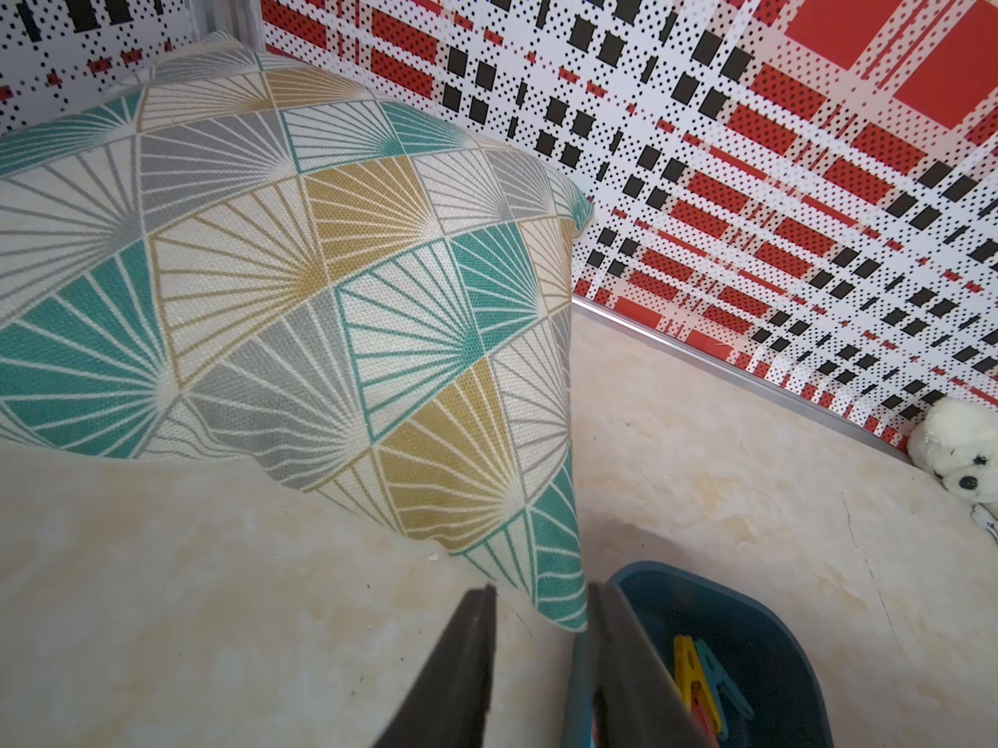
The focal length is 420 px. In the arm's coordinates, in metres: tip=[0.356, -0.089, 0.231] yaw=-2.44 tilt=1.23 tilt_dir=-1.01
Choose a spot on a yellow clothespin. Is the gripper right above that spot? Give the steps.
Yellow clothespin: pixel (688, 668)
Going straight down, the gripper lands at: (404, 711)
Gap right in the image ≈ 0.200 m
Gap up in the image ≈ 0.027 m
Image right, in the arm's axes = (cos(yaw), sin(yaw)) = (cos(-2.44), sin(-2.44)) = (-0.764, -0.645)
Image up, in the arm's axes = (-sin(yaw), cos(yaw)) = (0.645, -0.764)
Move = gap right × image right + gap up × image up = 0.200 × (-0.764, -0.645) + 0.027 × (0.645, -0.764) = (-0.135, -0.150) m
Goal = tip + move = (0.356, -0.089) + (-0.135, -0.150) = (0.221, -0.239) m
Distance to move = √((-0.135)² + (-0.150)²) = 0.202 m
Lined up (within 0.02 m)? 0.202 ≥ 0.02, so no
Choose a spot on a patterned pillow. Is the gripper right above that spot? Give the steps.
Patterned pillow: pixel (247, 263)
Going straight down, the gripper lands at: (404, 711)
Gap right in the image ≈ -0.122 m
Gap up in the image ≈ 0.141 m
Image right, in the arm's axes = (cos(yaw), sin(yaw)) = (cos(-2.44), sin(-2.44)) = (-0.764, -0.645)
Image up, in the arm's axes = (-sin(yaw), cos(yaw)) = (0.645, -0.764)
Move = gap right × image right + gap up × image up = -0.122 × (-0.764, -0.645) + 0.141 × (0.645, -0.764) = (0.184, -0.029) m
Goal = tip + move = (0.356, -0.089) + (0.184, -0.029) = (0.540, -0.118) m
Distance to move = √(0.184² + (-0.029)²) = 0.186 m
Lined up (within 0.02 m)? 0.186 ≥ 0.02, so no
